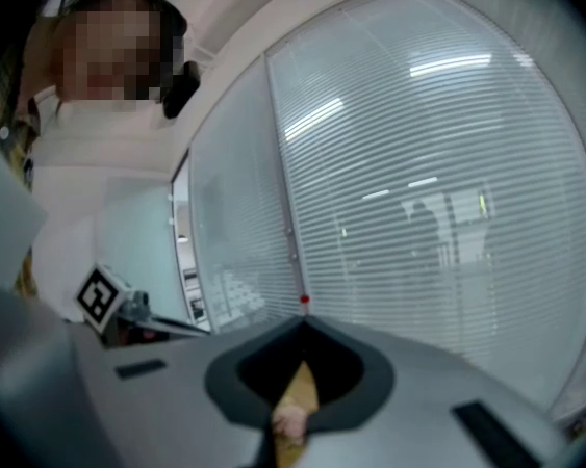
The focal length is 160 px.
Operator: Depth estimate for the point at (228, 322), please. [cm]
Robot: Approximately 94.8 cm.
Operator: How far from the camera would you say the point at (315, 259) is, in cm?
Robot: Approximately 53.8 cm.
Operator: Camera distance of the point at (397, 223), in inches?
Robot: Approximately 14.9 in.
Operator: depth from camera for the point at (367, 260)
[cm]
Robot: Approximately 43.0 cm.
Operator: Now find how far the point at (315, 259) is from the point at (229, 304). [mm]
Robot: Approximately 711 mm.
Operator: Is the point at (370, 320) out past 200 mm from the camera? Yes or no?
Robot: Yes.
